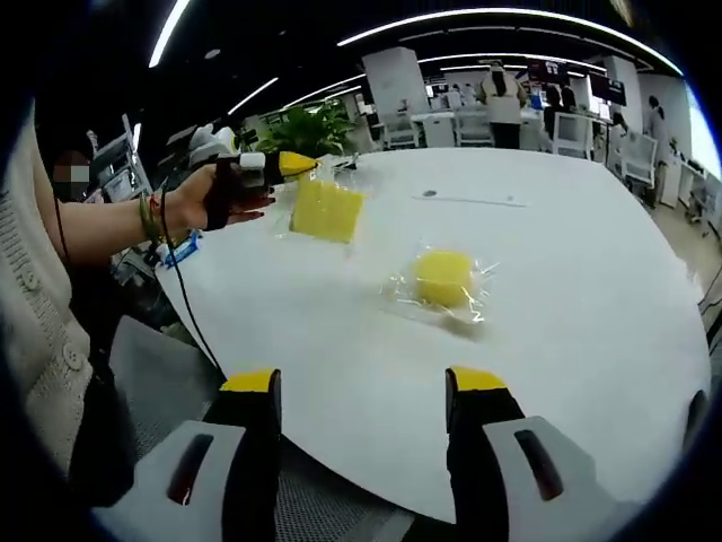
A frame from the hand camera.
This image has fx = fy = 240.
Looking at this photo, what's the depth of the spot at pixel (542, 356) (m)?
0.199 m

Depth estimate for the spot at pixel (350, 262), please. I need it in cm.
44.4 cm

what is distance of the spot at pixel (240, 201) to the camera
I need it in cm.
29.2 cm

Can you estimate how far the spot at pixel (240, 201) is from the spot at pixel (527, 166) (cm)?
86.1 cm

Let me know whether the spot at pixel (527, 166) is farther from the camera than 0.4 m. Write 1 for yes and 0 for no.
1

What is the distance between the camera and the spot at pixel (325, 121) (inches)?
28.4 in

